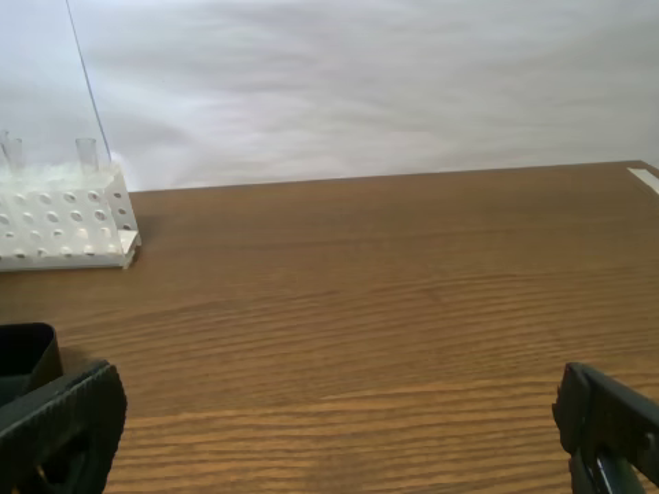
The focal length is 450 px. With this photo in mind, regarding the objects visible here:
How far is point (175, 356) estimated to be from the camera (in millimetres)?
353

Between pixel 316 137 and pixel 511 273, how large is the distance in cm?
31.2

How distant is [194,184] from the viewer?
2.031ft

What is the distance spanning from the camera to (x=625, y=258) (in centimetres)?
46.0

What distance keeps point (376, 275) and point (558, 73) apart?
1.328 feet

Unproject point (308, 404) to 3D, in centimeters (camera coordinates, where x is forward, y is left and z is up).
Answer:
(31.2, 1.5, -10.9)

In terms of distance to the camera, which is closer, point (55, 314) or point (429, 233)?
point (55, 314)

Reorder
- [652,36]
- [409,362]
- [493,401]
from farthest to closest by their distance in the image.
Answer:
[652,36], [409,362], [493,401]

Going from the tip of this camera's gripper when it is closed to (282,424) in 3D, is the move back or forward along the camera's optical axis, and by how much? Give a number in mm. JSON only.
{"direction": "forward", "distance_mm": 199}

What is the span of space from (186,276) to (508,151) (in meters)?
0.485

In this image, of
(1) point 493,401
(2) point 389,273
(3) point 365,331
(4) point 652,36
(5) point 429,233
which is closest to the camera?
(1) point 493,401

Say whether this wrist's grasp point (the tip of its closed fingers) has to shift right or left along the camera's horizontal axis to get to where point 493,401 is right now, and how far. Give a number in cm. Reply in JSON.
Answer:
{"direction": "right", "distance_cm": 11.2}

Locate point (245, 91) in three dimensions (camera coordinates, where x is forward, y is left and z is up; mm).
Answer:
(565, 105, 195)

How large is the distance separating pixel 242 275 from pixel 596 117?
0.558m

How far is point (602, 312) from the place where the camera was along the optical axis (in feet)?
1.276

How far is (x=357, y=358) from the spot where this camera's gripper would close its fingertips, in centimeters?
25.6

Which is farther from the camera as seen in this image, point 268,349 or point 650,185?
point 650,185

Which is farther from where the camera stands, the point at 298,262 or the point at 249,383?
the point at 298,262

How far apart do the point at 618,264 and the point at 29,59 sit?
681 mm

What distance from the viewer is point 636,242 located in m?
0.486

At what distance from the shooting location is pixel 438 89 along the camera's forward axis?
59.1cm

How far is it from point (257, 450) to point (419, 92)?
48.2cm

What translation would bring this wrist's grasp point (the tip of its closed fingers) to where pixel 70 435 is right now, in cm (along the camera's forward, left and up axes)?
(-1.7, 4.9, -0.3)

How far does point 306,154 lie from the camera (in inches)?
24.35

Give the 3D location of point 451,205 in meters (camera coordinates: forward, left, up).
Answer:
(0.568, -0.154, 0.053)

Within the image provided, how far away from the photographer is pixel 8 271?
455 mm

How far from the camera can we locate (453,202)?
571 millimetres
